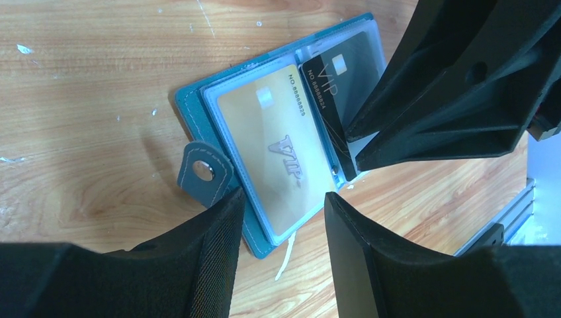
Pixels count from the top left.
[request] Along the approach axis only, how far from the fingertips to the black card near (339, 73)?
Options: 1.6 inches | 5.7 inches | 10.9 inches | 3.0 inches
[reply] 3.0 inches
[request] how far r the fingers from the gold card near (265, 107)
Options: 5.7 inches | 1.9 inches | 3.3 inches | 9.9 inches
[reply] 1.9 inches
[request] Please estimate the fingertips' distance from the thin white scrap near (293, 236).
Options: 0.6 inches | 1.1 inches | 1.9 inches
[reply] 1.9 inches
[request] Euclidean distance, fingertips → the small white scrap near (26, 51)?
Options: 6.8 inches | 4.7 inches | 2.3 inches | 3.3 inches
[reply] 4.7 inches
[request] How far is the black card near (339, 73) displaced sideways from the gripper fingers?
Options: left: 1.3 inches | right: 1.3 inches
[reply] right: 1.3 inches
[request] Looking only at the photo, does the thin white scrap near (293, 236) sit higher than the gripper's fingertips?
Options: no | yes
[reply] no
